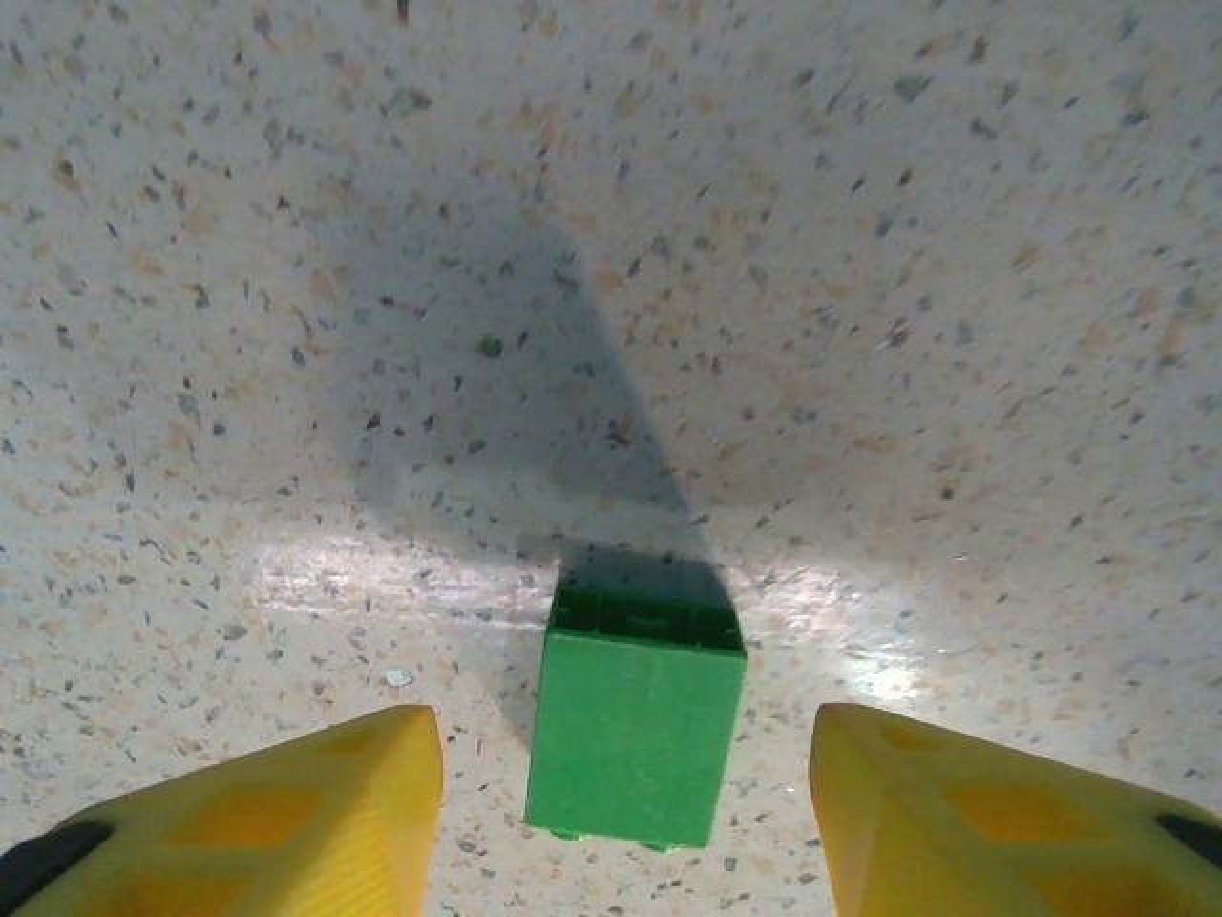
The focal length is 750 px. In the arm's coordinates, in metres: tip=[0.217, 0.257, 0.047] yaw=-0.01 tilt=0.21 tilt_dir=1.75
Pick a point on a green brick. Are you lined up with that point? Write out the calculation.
Green brick: pixel (642, 673)
Going straight down, the gripper lands at: (629, 655)
Offset right in the picture ≈ 0.001 m
Offset up in the picture ≈ -0.003 m
Picture right, in the arm's axes = (cos(yaw), sin(yaw)) = (cos(-0.01), sin(-0.01)) = (1.000, -0.010)
Picture up, in the arm's axes = (-sin(yaw), cos(yaw)) = (0.010, 1.000)
Move = offset right * picture right + offset up * picture up = 0.001 * (1.000, -0.010) + (-0.003) * (0.010, 1.000) = (0.001, -0.003) m
Goal = tip + move = (0.217, 0.257) + (0.001, -0.003) = (0.218, 0.254) m
Length of the move = sqrt(0.001^2 + (-0.003)^2) = 0.003 m
Lined up (within 0.02 m)? 0.003 < 0.02, so yes
